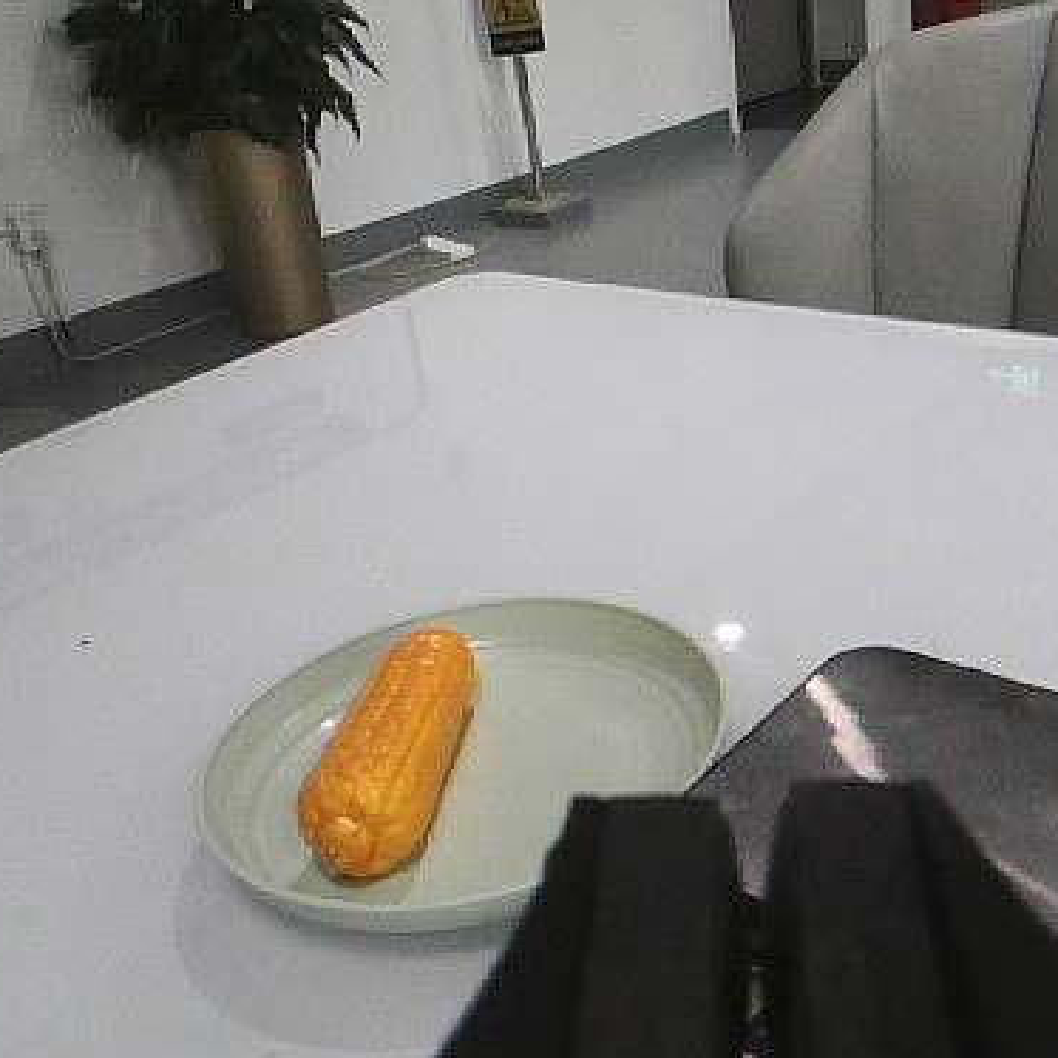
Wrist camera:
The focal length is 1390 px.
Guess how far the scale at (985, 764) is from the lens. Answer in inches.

18.2 in

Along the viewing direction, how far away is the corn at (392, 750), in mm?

493 mm

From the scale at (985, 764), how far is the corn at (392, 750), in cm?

20.5 cm

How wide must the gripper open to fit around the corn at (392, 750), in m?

0.046 m

